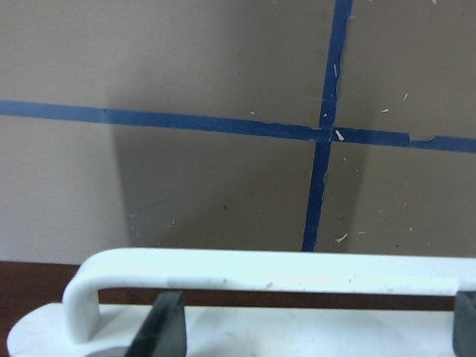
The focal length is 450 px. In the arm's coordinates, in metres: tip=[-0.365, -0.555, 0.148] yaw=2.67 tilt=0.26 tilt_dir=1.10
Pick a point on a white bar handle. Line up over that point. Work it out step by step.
White bar handle: pixel (308, 268)
Where the gripper would land: (308, 142)
Gap right in the picture: about -0.004 m
Gap up in the picture: about 0.018 m (measured in the arm's xy plane; from this camera angle, the point appears below the landing spot)
Picture right, in the arm's axes = (cos(yaw), sin(yaw)) = (cos(2.67), sin(2.67)) = (-0.891, 0.454)
Picture up, in the arm's axes = (-sin(yaw), cos(yaw)) = (-0.454, -0.891)
Move = gap right * picture right + gap up * picture up = -0.004 * (-0.891, 0.454) + 0.018 * (-0.454, -0.891) = (-0.005, -0.018) m
Goal = tip + move = (-0.365, -0.555) + (-0.005, -0.018) = (-0.370, -0.573) m
Length of the move = sqrt((-0.005)^2 + (-0.018)^2) = 0.019 m
Lined up before the move (within 0.02 m)? 0.019 < 0.02, so yes
